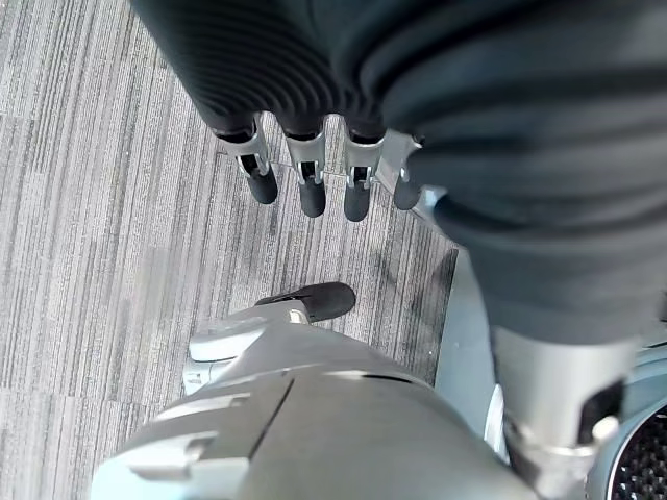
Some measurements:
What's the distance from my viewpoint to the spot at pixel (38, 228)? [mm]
534 mm from the camera.

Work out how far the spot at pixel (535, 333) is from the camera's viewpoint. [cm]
Estimated at 6.5 cm.

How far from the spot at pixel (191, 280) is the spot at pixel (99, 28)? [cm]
About 45.4 cm, straight-line.

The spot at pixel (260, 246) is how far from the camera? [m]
Its depth is about 0.572 m.

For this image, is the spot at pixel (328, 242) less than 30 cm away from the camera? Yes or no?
no

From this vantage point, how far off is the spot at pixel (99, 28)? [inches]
Maybe 21.6 in.

